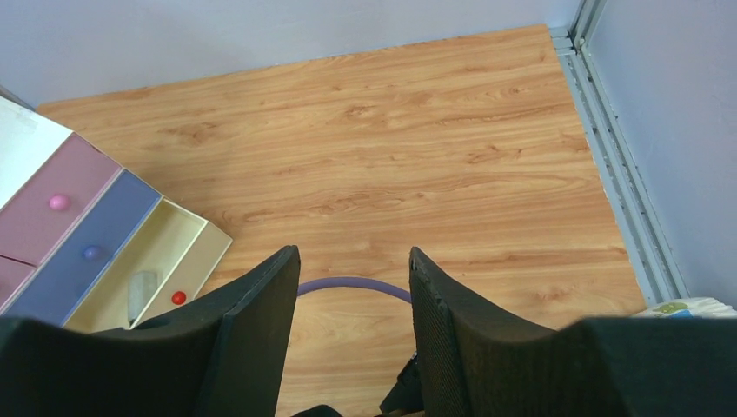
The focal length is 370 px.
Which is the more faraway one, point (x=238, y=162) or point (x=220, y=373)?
point (x=238, y=162)
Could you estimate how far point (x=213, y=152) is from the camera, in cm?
The depth is 69.1 cm.
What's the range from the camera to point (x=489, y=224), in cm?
Roughly 53.8 cm from the viewpoint.
